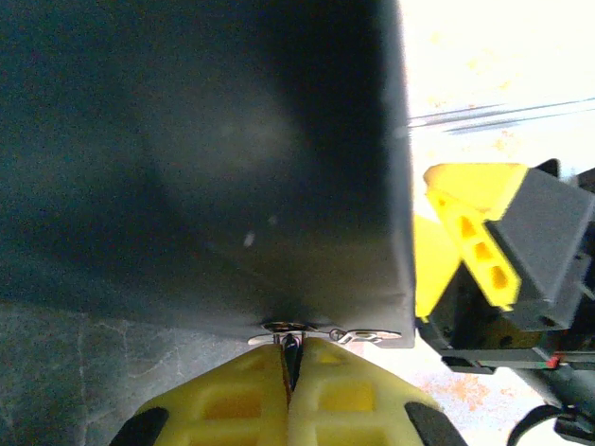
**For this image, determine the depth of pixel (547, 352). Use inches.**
About 6.0 in.

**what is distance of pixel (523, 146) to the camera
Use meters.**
About 0.692 m.

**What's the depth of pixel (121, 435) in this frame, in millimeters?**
About 56 mm.

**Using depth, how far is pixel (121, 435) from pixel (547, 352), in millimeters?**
About 162 mm.

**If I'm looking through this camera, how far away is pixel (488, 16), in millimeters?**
About 522 mm.

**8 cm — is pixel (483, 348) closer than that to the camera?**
No.

